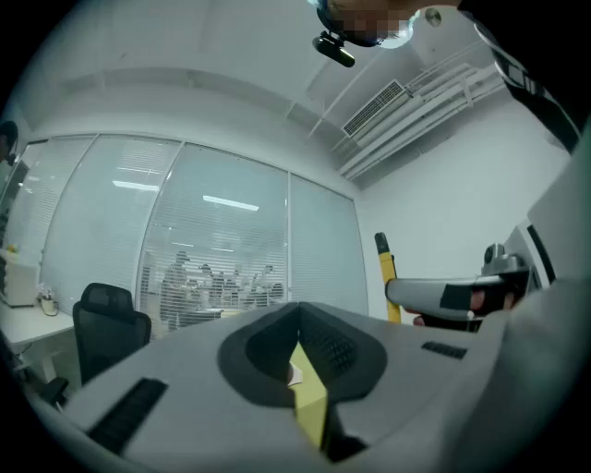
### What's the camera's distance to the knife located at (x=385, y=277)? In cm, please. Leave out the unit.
13.1

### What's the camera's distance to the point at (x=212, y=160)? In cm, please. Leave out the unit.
101.4

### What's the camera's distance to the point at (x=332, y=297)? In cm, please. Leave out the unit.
124.5

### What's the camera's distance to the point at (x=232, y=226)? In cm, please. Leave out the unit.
97.3

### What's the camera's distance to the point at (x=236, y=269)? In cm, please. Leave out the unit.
91.0

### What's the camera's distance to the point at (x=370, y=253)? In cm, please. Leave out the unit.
165.0

